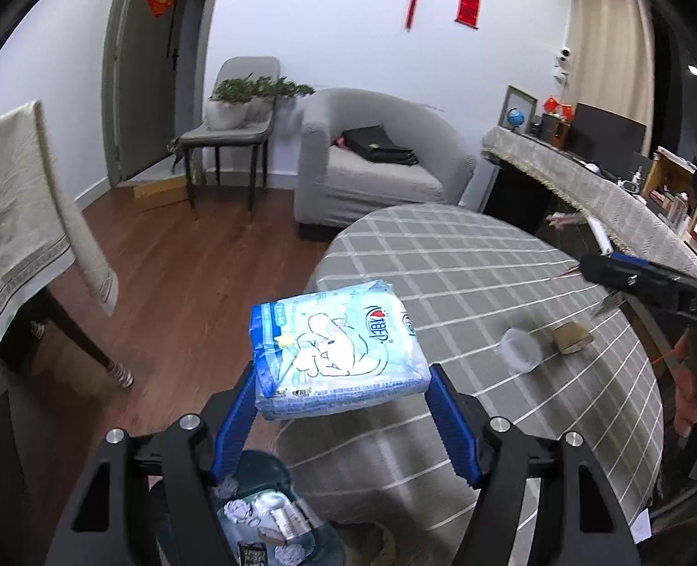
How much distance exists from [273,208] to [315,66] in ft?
2.77

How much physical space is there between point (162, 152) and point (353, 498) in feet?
9.37

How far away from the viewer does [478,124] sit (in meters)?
1.39

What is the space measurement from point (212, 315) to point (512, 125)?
185.2cm

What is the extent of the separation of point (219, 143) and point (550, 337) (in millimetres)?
1292

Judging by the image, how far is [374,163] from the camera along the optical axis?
43.97 inches

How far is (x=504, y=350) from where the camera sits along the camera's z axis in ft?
0.66

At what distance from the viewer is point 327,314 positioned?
12.3 cm

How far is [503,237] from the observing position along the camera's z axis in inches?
14.99

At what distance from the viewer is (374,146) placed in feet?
3.79

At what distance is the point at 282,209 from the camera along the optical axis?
1417 mm

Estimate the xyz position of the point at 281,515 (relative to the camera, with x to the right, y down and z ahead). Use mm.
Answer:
(-136, 473, 418)

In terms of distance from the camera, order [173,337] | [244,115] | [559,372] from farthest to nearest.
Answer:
1. [244,115]
2. [173,337]
3. [559,372]

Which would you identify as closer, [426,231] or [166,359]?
[426,231]

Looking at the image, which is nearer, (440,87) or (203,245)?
(203,245)

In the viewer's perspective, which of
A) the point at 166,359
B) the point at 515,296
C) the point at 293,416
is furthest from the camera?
the point at 166,359

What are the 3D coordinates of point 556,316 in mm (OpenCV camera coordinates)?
(236, 35, 254)

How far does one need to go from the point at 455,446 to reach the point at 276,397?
0.222 ft

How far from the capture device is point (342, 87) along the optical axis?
1.23 meters

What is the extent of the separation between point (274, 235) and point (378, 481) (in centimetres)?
119.7

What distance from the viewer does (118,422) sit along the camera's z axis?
0.47 meters

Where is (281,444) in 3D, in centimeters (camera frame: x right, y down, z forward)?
(-6.2, 15.0, 22.7)
